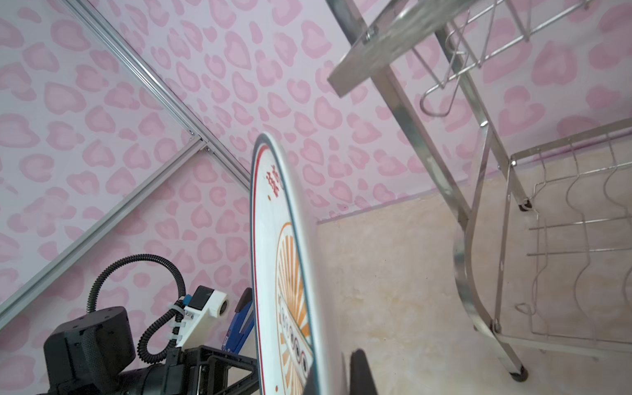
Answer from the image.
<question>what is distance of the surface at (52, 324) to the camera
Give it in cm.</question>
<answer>60.3 cm</answer>
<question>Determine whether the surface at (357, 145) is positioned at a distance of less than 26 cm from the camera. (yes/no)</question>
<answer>No</answer>
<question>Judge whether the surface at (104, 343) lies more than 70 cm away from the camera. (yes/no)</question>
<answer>No</answer>
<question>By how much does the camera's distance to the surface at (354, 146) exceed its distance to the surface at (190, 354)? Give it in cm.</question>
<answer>31.9 cm</answer>
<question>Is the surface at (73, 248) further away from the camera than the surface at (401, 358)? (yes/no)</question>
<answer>Yes</answer>
